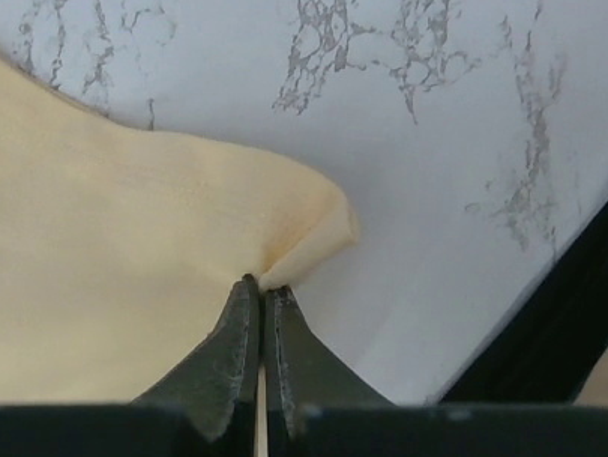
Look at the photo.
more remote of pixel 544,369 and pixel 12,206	Pixel 544,369.
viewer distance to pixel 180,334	211mm.
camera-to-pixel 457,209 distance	242mm.
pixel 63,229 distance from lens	202mm.
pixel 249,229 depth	209mm.
